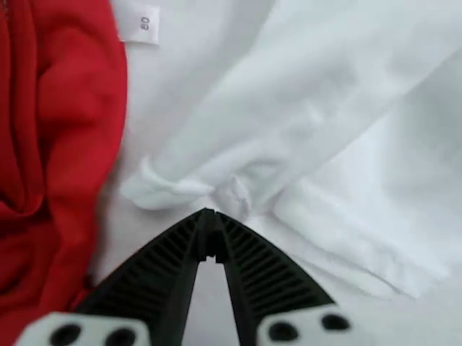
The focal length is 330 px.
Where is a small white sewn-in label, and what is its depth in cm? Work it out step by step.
Location: (137, 18)
Endpoints: (116, 21), (159, 22)
Span in pixels = sqrt((159 - 116)^2 + (22 - 21)^2) = 43 px
True span ≈ 1.6 cm
Depth = focal length * true span / span in pixels = 330 * 1.6 / 43 = 12.3 cm
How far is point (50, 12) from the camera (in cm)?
11.8
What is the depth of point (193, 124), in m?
0.130
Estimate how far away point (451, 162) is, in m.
0.138
